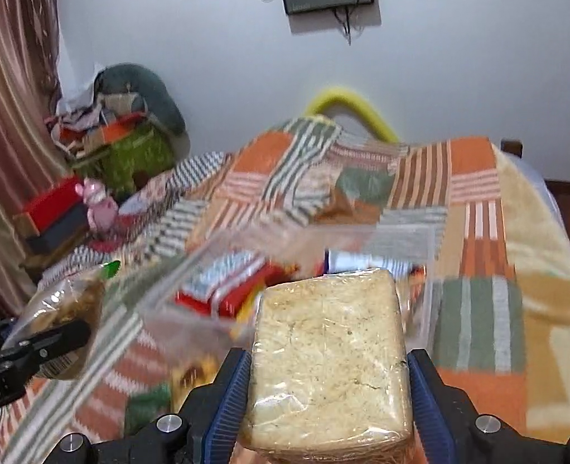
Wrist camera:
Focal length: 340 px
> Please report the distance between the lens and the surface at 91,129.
Depth: 1.60 m.
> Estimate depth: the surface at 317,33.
Roughly 1.42 m.
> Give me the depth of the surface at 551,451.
I'd say 0.05 m.
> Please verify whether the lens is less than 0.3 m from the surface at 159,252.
No
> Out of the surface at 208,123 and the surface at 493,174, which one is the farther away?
It's the surface at 208,123.
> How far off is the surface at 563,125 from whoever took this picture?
The depth is 1.24 m.
